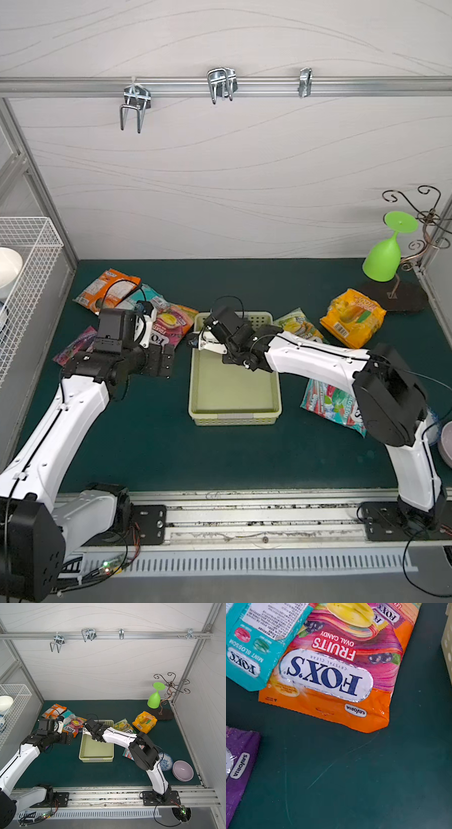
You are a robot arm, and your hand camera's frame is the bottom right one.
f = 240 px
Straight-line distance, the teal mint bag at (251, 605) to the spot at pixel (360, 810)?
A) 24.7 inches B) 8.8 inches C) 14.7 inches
B)
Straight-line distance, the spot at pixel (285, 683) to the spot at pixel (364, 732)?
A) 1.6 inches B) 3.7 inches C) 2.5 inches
B)
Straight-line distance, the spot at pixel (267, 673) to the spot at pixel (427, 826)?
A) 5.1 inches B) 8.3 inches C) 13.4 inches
B)
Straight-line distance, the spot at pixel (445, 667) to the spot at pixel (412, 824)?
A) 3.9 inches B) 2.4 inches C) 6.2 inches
C)
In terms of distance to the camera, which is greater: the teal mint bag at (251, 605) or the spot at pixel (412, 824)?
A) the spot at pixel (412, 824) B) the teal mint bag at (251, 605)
B)
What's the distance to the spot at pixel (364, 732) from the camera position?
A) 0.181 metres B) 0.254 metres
B)
